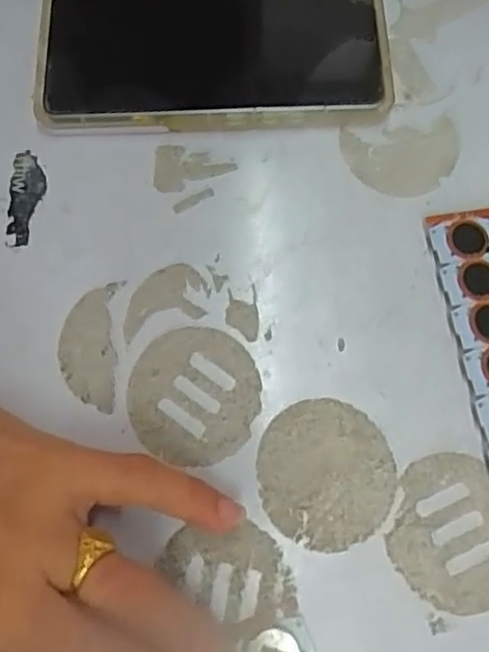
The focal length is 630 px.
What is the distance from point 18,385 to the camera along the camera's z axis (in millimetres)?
268

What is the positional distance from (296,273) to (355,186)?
0.165ft

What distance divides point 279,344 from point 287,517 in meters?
0.066

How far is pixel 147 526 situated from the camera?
10.27 inches

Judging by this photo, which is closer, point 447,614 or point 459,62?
point 447,614

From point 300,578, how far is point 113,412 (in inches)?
3.75

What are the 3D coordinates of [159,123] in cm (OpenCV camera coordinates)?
(-3.9, -9.4, 27.9)

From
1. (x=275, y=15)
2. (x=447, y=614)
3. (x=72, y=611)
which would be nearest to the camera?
(x=72, y=611)

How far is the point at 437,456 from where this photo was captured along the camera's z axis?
0.876 feet

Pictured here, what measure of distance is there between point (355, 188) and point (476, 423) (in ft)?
0.363

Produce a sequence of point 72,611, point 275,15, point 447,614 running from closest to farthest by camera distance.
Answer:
point 72,611, point 447,614, point 275,15

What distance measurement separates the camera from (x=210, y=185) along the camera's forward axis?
28.3 centimetres

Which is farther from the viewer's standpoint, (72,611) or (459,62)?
(459,62)

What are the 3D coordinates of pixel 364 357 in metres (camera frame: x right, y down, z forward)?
(0.050, 0.012, 0.273)

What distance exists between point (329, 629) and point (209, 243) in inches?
6.09

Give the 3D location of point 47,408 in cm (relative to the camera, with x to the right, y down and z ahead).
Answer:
(-8.1, 3.2, 26.6)

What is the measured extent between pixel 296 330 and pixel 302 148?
8.5 centimetres

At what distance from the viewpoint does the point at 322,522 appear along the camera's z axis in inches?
10.34

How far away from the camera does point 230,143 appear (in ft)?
0.934

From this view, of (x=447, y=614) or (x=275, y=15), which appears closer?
(x=447, y=614)

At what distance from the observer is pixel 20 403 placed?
266mm

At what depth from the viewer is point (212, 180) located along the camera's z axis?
28.4 centimetres

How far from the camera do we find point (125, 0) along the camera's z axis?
0.290m
